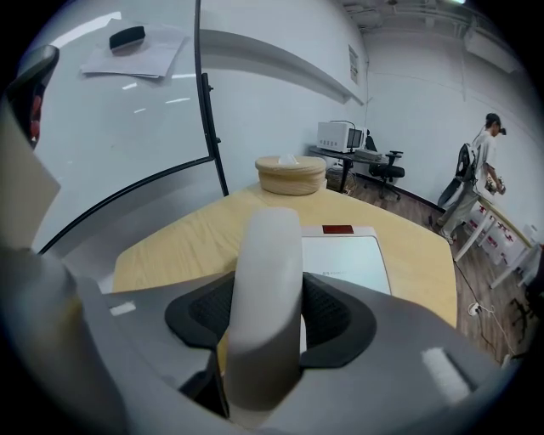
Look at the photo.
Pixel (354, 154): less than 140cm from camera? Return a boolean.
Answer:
true
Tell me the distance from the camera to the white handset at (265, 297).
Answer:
7.4cm
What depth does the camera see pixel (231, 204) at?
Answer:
35.1cm
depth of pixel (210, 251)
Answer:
22.6cm
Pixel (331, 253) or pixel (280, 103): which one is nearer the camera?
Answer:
pixel (331, 253)
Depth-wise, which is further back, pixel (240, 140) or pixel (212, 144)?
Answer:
pixel (240, 140)
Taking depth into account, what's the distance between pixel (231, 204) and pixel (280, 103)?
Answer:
99.1cm
